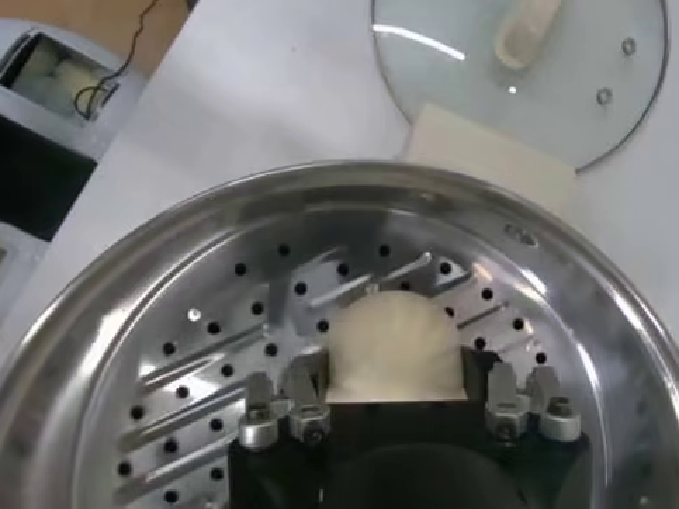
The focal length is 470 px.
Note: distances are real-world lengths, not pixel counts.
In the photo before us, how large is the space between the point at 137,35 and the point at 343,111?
91.1cm

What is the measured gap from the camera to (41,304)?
0.39 meters

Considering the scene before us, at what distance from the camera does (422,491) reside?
0.12 metres

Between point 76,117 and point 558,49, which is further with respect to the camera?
point 76,117

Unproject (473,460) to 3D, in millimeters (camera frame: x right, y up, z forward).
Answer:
(38, -59, 129)

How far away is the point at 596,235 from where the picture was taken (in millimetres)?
388

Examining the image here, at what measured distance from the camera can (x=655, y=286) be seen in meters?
0.39

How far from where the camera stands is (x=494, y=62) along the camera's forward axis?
1.304 feet

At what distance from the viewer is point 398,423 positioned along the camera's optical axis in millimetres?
151

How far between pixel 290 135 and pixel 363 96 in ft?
0.24

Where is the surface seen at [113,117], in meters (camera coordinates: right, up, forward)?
(-0.438, 0.267, 0.956)

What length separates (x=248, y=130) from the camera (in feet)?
1.33

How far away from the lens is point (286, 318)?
0.27m

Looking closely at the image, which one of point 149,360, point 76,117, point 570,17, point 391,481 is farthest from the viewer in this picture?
point 76,117

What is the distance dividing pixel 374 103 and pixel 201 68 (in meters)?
0.15

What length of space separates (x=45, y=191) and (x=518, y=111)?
2.622 feet

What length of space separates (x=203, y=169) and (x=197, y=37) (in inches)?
4.47

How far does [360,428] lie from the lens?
0.500 ft

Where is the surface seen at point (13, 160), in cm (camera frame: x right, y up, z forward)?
(-52.0, 15.0, 80.1)

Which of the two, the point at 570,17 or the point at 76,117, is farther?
the point at 76,117

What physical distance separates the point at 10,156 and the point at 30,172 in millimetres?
36

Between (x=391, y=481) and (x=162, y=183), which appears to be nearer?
(x=391, y=481)

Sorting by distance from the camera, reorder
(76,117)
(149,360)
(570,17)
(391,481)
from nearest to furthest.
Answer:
(391,481), (149,360), (570,17), (76,117)
